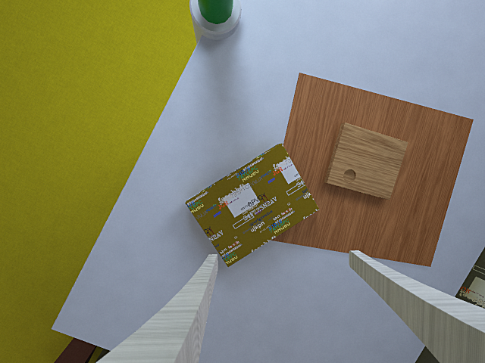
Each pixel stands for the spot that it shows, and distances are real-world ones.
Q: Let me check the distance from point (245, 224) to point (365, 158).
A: ~277 mm
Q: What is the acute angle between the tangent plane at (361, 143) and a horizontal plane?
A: ~0 deg
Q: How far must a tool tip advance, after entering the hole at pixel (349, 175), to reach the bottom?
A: ~6 mm
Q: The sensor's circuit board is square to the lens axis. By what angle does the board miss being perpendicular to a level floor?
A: ~81 deg
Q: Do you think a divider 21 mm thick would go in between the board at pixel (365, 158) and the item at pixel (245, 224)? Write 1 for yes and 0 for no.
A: 1
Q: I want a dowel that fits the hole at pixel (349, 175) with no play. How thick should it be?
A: ~27 mm
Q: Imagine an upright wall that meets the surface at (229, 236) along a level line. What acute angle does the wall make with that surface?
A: ~90 deg
